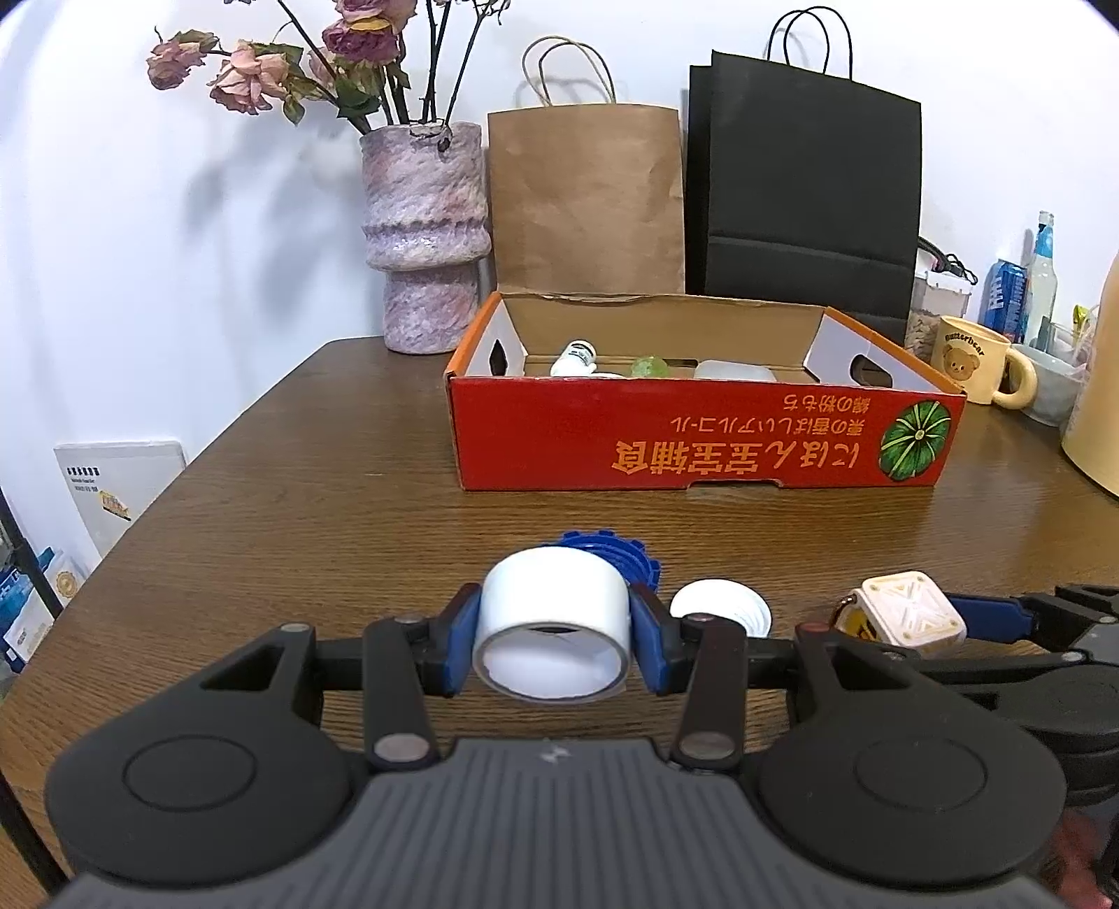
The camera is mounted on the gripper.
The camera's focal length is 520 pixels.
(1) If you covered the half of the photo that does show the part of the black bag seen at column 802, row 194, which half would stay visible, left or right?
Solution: Left
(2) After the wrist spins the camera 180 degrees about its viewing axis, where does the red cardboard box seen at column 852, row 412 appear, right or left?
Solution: Left
